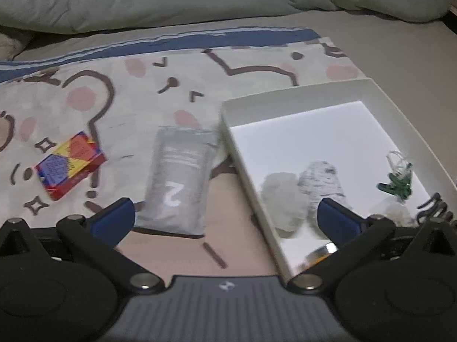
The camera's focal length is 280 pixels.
To bring the grey pouch at (175, 195) to the white box at (344, 124), is the motion to the right or to the left in the image?
Right.
With the grey pouch at (175, 195) as the fixed target, is the white box at (344, 124) moved down or up in the image?
Down.
Is the grey pouch at (175, 195) less than 1.2 inches in width?
No.
